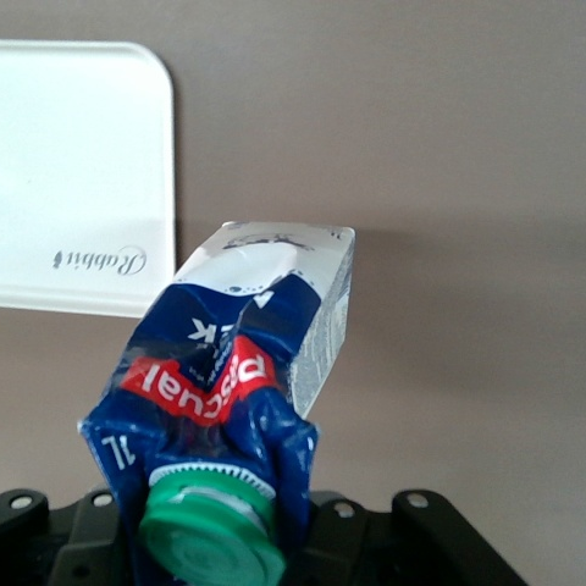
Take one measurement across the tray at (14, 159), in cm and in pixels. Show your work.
Actual size ≈ 23.1 cm
Edge pixels: (9, 306), (16, 41)
Size in the image = √((16 − 9)² + (306 − 41)²) = 265 px
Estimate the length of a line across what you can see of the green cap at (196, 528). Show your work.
Actual size ≈ 3.0 cm
Edge pixels: (139, 528), (274, 528)
Size in the image = 274 − 139 = 135 px
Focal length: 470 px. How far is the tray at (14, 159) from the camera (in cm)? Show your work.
Depth = focal length × actual size / size in the image = 470 × 23.1 / 265 = 41.0 cm
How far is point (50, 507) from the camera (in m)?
0.545
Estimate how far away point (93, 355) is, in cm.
46.2
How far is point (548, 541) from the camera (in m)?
0.476
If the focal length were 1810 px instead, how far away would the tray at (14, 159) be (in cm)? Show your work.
Depth = focal length × actual size / size in the image = 1810 × 23.1 / 265 = 157.8 cm
